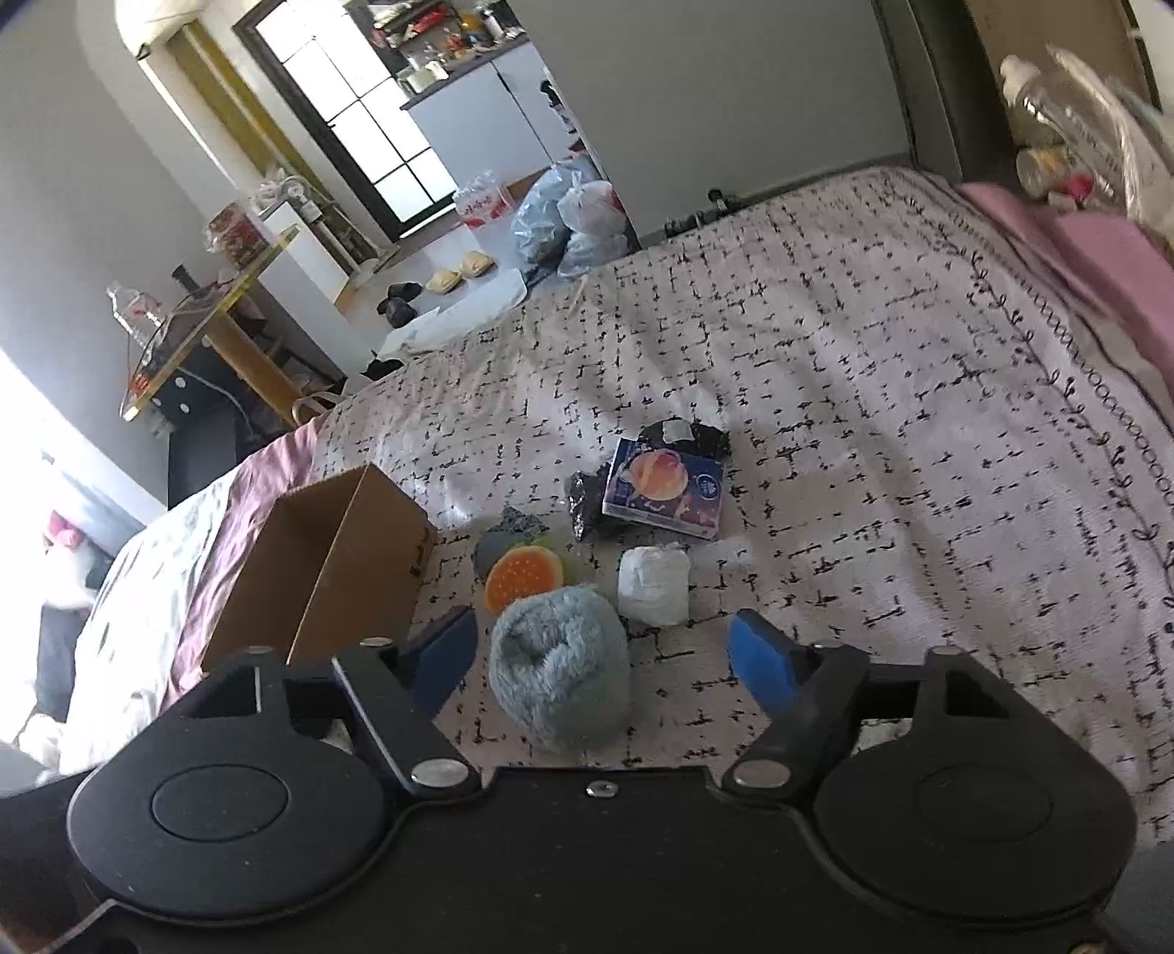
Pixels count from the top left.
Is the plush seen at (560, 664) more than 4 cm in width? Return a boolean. true
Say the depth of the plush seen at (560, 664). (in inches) approx. 10.2 in
